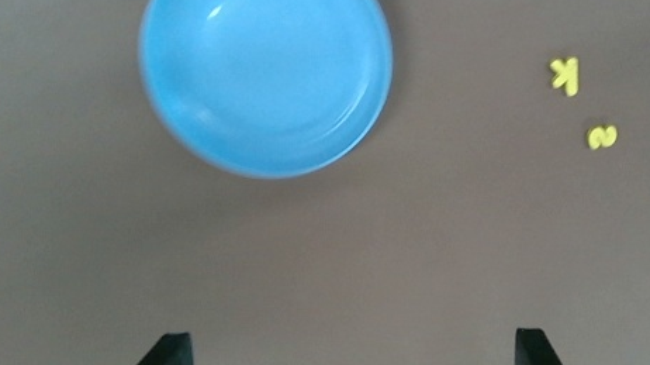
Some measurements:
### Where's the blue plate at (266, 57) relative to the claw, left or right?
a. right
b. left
b.

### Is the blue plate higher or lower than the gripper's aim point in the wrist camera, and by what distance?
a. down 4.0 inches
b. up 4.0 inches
b.

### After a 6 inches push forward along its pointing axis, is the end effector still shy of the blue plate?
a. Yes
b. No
a.

